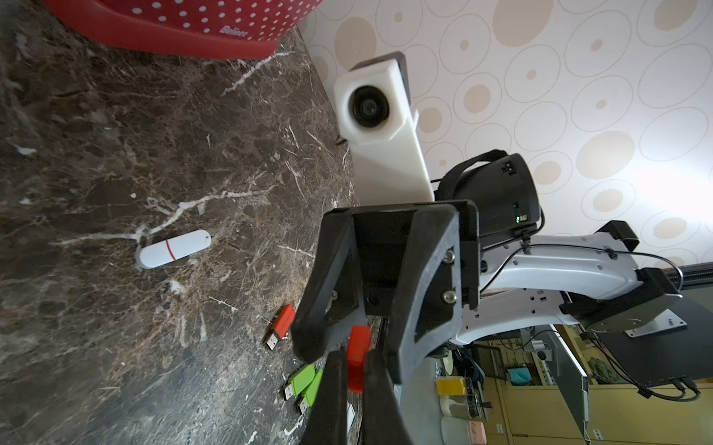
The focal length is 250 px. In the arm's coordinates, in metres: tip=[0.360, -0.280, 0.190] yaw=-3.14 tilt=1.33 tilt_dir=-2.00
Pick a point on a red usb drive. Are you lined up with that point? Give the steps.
Red usb drive: pixel (280, 325)
Where the gripper would land if lowered straight down: (353, 363)
Error right in the picture ≈ 0.125 m (measured parallel to the ground, though from here the point appears left of the landing spot)
Error up in the picture ≈ 0.064 m
Picture right, in the arm's axes = (cos(yaw), sin(yaw)) = (cos(-3.14), sin(-3.14)) = (-1.000, -0.002)
Picture up, in the arm's axes = (-sin(yaw), cos(yaw)) = (0.002, -1.000)
Move = error right · picture right + error up · picture up = 0.125 · (-1.000, -0.002) + 0.064 · (0.002, -1.000) = (-0.125, -0.064) m
Goal = tip + move = (0.360, -0.280) + (-0.125, -0.064) = (0.235, -0.344) m
Length of the move = √((-0.125)² + (-0.064)²) = 0.140 m
Lined up (within 0.02 m)? 0.140 ≥ 0.02, so no
